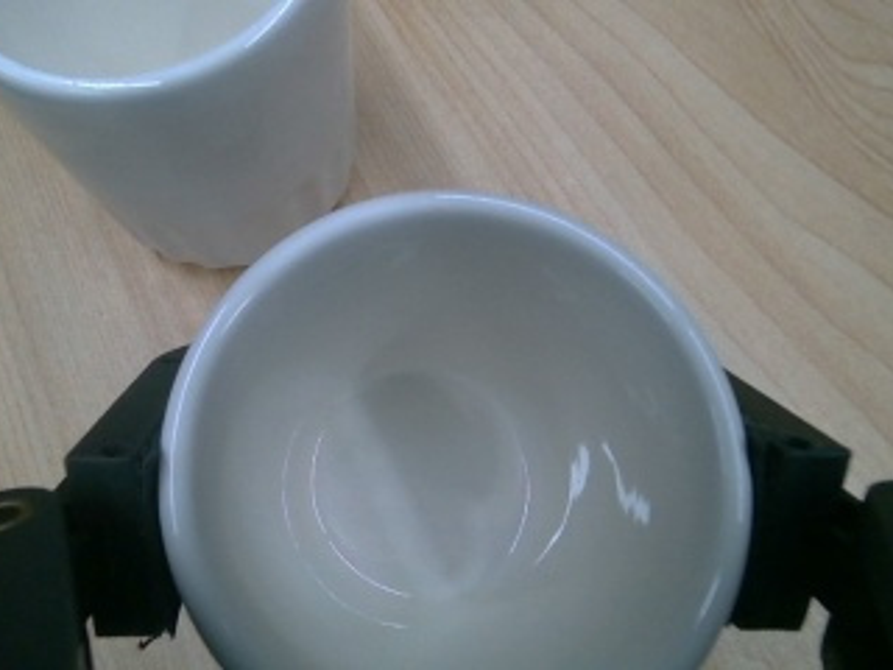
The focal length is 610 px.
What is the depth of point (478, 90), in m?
0.157
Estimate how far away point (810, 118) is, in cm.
15.4
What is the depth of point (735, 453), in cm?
7.1
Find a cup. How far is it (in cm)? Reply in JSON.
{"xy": [456, 495], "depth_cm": 10.0}
